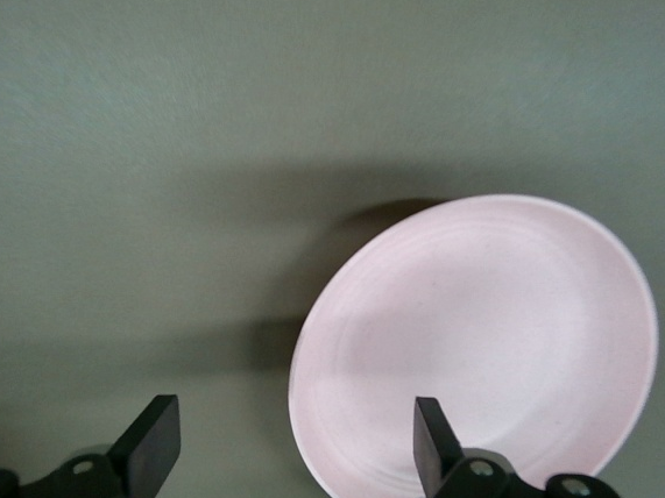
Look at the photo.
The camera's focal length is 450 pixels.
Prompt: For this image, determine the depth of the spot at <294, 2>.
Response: 20.7 centimeters

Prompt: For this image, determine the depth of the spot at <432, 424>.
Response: 13.2 centimeters

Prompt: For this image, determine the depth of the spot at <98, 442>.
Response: 23.2 centimeters

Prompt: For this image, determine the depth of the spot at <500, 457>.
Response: 27.0 centimeters

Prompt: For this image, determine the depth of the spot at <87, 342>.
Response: 22.0 centimeters

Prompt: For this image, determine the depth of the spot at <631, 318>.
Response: 24.9 centimeters

